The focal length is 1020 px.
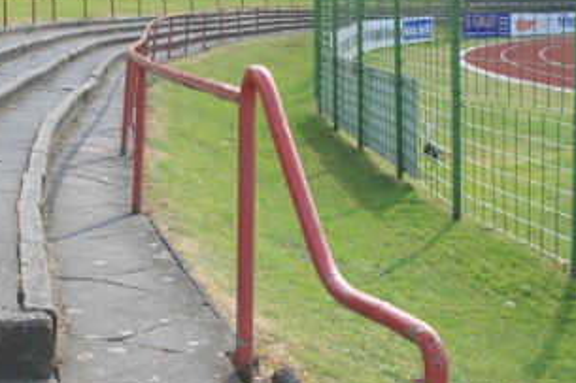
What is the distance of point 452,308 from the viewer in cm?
620

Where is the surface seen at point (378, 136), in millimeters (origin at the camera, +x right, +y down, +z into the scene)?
(986, -604, 11247)

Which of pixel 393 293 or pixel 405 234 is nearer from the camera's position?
pixel 393 293

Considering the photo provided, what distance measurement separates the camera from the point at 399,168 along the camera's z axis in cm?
1022

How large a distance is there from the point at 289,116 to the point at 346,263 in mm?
7762

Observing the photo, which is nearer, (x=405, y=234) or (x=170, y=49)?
(x=405, y=234)

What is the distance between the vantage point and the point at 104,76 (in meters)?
12.9

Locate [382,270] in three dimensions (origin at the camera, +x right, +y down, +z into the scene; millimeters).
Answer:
(624, 525, 6940)

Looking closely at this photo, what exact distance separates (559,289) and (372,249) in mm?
1459

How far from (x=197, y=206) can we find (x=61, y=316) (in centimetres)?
289

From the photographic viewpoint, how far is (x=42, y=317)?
3.33 m

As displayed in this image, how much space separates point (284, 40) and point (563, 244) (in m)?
18.7

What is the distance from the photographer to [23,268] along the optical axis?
3869mm

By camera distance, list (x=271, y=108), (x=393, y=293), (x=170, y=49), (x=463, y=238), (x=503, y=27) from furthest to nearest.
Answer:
1. (x=170, y=49)
2. (x=503, y=27)
3. (x=463, y=238)
4. (x=393, y=293)
5. (x=271, y=108)

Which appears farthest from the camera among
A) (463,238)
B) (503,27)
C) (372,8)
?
(372,8)

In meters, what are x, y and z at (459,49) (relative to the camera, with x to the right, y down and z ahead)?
(1.46, -1.21, 8.75)

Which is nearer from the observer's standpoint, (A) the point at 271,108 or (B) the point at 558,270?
(A) the point at 271,108

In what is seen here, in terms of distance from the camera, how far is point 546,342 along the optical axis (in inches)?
224

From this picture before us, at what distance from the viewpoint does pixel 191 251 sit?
16.9 feet

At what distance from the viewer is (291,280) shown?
5591 millimetres

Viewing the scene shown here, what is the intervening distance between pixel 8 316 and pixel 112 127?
554 centimetres

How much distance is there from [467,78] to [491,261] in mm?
5382

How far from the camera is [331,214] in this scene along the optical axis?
8724 millimetres
